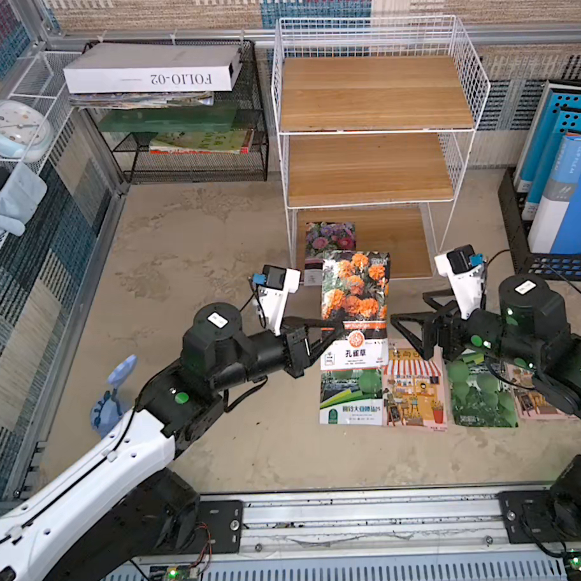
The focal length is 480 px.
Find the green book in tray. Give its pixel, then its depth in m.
(219, 118), 1.033 m
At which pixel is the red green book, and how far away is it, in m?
(223, 141), 1.028 m
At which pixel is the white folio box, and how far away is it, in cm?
(95, 67), 84.1 cm
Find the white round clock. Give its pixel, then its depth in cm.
(15, 130), 76.5 cm
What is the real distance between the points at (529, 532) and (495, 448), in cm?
12.5
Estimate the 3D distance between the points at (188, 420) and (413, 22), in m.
0.81
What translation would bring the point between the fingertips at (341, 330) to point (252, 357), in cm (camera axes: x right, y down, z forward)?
-11.8, 1.7, -8.1
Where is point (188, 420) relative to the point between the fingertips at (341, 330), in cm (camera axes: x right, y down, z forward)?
-17.8, 6.6, -16.1
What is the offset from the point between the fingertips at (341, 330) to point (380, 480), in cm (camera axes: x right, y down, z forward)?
6.5, 26.5, 8.2
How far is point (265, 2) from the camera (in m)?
0.92
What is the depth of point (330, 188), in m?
0.87
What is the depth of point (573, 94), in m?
0.93
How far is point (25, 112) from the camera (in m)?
0.79
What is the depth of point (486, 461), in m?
0.81
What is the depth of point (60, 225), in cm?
102.2
